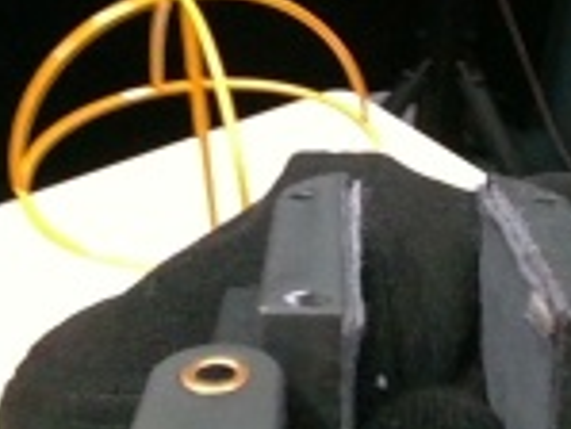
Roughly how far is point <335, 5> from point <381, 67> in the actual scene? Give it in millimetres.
Approximately 203 mm.
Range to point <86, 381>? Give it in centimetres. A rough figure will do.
I'd estimate 13 cm.
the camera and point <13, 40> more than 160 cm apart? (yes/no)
No.
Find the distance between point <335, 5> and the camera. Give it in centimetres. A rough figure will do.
About 157 cm from the camera.
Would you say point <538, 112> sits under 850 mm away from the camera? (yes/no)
No.
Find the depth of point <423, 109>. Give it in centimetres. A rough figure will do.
Maybe 173 cm.
